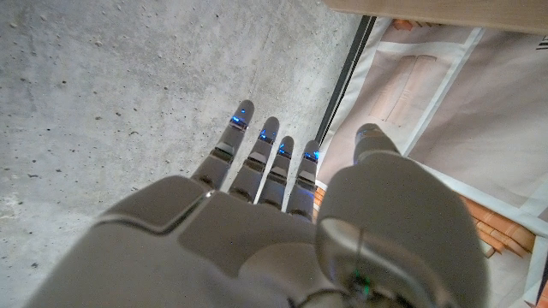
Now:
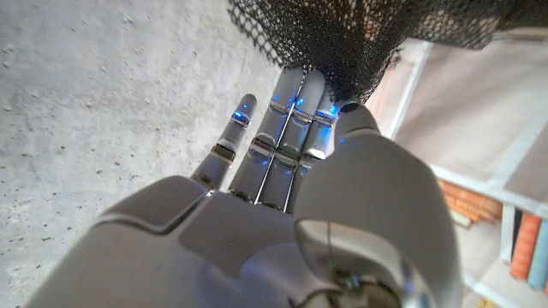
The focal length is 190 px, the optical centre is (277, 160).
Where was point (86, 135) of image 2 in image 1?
[91, 75]
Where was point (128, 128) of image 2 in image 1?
[134, 79]
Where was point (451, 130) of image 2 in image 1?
[484, 143]
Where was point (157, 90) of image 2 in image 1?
[172, 45]
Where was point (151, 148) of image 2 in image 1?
[155, 107]
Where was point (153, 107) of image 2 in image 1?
[165, 63]
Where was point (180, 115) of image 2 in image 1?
[191, 79]
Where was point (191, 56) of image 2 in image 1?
[212, 17]
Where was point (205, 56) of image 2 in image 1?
[226, 22]
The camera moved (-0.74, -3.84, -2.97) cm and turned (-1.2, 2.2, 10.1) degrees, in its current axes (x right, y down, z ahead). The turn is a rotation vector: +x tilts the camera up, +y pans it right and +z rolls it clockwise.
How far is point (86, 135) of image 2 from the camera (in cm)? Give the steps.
Match in image 1: (91, 75)
Lens distortion: small, but non-square pixels can throw off triangulation
Estimated depth ≈ 32.4 cm
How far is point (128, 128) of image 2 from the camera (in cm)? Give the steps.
Match in image 1: (134, 79)
Lens distortion: small, but non-square pixels can throw off triangulation
Estimated depth ≈ 36.1 cm
